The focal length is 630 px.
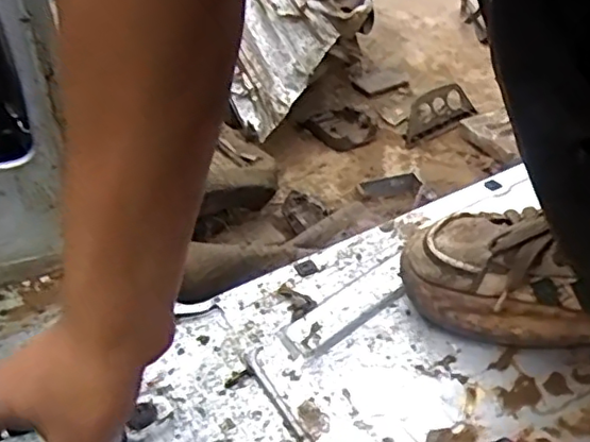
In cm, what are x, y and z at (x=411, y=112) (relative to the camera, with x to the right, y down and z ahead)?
(40.6, -37.6, 208.9)

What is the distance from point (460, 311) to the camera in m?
0.449

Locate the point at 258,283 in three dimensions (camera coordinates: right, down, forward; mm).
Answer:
(-26, 49, 521)

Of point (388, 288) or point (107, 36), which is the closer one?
point (107, 36)

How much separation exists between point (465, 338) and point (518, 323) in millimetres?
41

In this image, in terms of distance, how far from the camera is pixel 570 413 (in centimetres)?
40.4

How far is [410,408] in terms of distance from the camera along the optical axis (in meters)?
0.422

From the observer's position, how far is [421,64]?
2513 millimetres

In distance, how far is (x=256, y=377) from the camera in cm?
45.1

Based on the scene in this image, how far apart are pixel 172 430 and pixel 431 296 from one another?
0.643 feet

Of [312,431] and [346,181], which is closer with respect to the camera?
[312,431]

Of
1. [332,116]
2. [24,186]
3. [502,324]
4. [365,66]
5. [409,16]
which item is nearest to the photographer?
[502,324]

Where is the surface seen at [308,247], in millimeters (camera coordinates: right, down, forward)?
(42, 60, 1531)

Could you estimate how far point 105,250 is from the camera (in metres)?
0.293

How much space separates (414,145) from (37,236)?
161.1cm

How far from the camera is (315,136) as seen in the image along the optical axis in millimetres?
2063

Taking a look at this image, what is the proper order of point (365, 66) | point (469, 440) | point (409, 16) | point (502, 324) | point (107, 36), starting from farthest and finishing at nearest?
point (409, 16), point (365, 66), point (502, 324), point (469, 440), point (107, 36)

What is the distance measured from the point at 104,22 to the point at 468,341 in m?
0.334

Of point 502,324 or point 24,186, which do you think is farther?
point 24,186

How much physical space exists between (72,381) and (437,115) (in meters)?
1.901

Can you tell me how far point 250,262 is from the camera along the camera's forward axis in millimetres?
1409

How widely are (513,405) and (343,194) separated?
140.6 cm

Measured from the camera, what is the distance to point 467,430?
1.326ft
